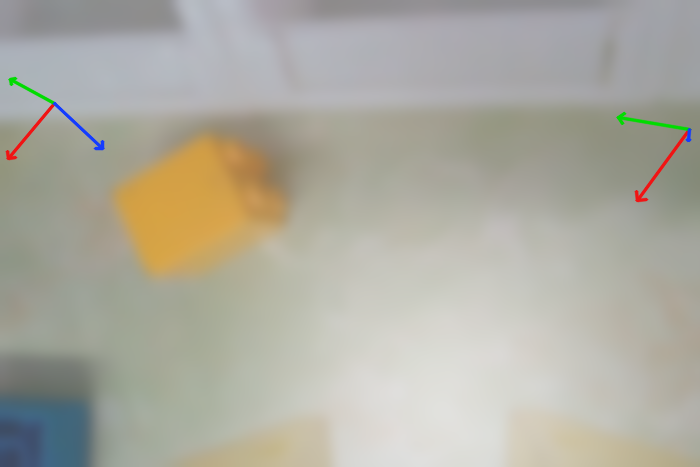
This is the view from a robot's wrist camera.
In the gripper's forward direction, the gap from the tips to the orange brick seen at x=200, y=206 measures 9.6 cm.
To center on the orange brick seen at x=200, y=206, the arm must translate left.
